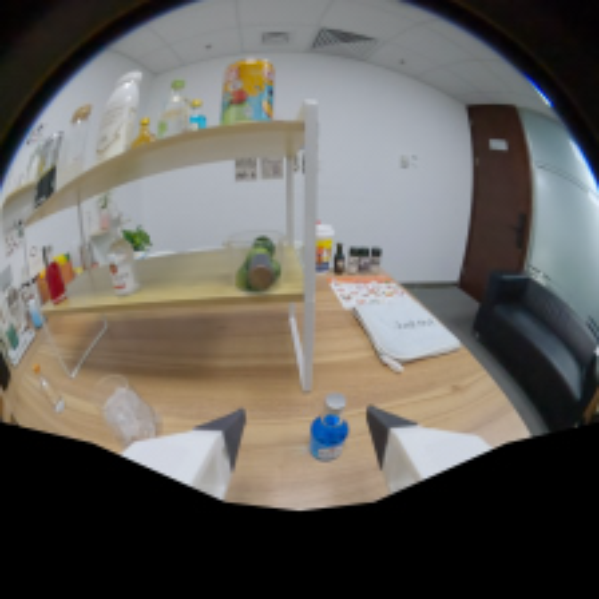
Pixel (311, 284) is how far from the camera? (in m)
around 0.23 meters
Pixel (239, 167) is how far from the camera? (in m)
around 1.69 meters
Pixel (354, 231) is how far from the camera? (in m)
around 2.10 meters
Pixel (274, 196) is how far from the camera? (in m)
around 1.86 meters
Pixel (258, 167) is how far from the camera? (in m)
around 1.71 meters
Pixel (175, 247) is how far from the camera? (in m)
around 1.93 meters
